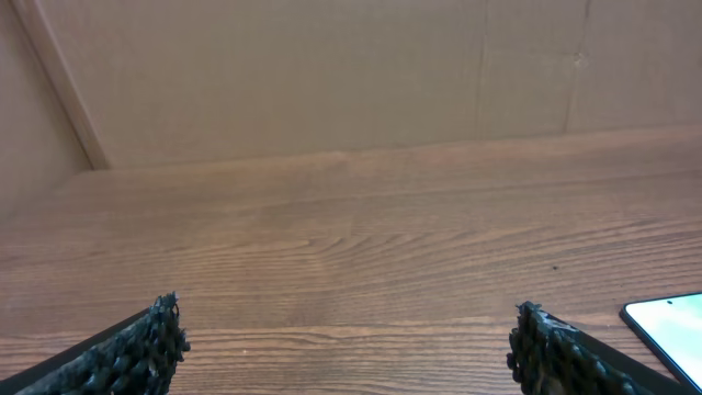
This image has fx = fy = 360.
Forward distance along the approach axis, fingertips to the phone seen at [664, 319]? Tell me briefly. 12.5 cm.
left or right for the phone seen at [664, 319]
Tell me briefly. Pretty sure it's right.
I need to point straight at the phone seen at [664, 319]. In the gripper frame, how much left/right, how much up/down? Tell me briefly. You'd move 23.2 cm to the right and 12.4 cm down.
